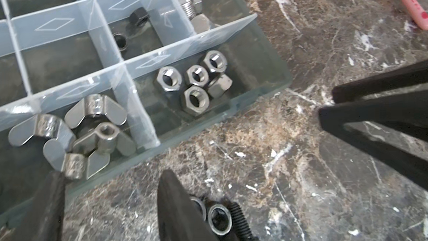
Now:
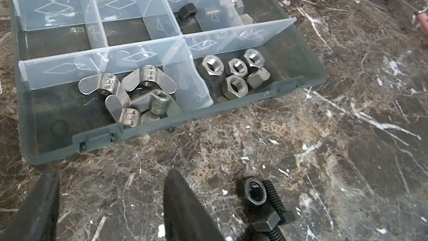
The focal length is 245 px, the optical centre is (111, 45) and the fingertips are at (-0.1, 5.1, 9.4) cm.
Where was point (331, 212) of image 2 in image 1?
[302, 224]
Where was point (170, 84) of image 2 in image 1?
[120, 112]
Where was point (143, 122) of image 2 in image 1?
[90, 168]
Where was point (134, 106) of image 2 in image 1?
[79, 147]
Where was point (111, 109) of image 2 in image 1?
[51, 159]
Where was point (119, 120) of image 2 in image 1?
[61, 170]
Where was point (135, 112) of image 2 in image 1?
[78, 158]
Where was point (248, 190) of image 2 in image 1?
[212, 219]
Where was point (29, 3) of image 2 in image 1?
out of view
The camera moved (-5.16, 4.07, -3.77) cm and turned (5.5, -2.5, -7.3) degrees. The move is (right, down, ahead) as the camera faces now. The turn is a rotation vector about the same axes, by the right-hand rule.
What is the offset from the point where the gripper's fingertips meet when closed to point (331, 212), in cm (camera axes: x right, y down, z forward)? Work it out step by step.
Same point in image 1: (302, 224)
Lens distortion: small
Corrected for the turn = (302, 224) rotated by (-5.5, 2.5, 7.3) degrees = (308, 298)
Parallax in y = 298 − 212 = 86 px
Pixels from centre = 298 − 45 = 253 px
Depth = (focal length × move down − pixels from centre × move ahead) ÷ parallax = (245 × 4.07 − 253 × (-3.77)) ÷ 86 = (997.15 − (-953.81)) ÷ 86 = 1950.96 ÷ 86 = 22.7 cm
Right of the camera ≈ 20.5 cm
Down from the camera ≈ 14.6 cm
Offset = (right, down, depth) − fingertips = (20.5, 14.6, 22.7) − (-0.1, 5.1, 9.4) = (20.6, 9.5, 13.3) cm
Between the fingers? no
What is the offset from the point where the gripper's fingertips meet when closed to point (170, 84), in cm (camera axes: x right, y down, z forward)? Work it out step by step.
Same point in image 1: (120, 112)
Lens distortion: small
Corrected for the turn = (120, 112) rotated by (-5.5, 2.5, 7.3) degrees = (121, 139)
Parallax in y = 139 − 84 = 55 px
Pixels from centre = 139 − 45 = 94 px
Depth = (focal length × move down − pixels from centre × move ahead) ÷ parallax = (245 × 4.07 − 94 × (-3.77)) ÷ 55 = (997.15 − (-354.38)) ÷ 55 = 1351.53 ÷ 55 = 24.6 cm
Right of the camera ≈ 5.9 cm
Down from the camera ≈ 3.6 cm
Offset = (right, down, depth) − fingertips = (5.9, 3.6, 24.6) − (-0.1, 5.1, 9.4) = (6.0, -1.5, 15.2) cm
Between the fingers? no
